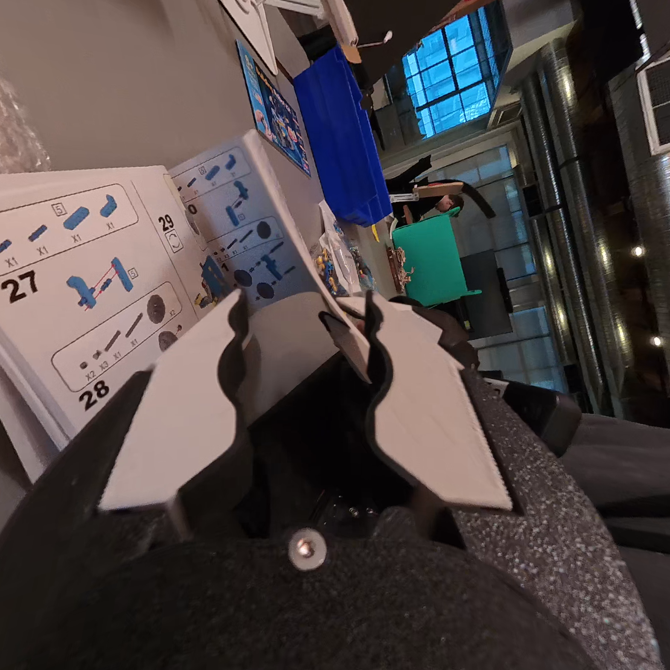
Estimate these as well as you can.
The picture puts the spot at (62, 479) at a depth of 6.2cm.
Out of the spot at (61, 86) and the spot at (142, 10), closest to the camera is the spot at (61, 86).
The estimated distance from the spot at (61, 86) to the spot at (184, 471) is 24.9cm.
Of the two, the spot at (91, 642) and the spot at (642, 77), the one nearest the camera is the spot at (91, 642).
The range from the camera to the spot at (184, 471) is 6.5cm.
The camera is separated from the spot at (303, 126) by 65.2cm.
In the real scene, the spot at (642, 77) and the spot at (303, 126) are separated by 363.4cm, point to point.
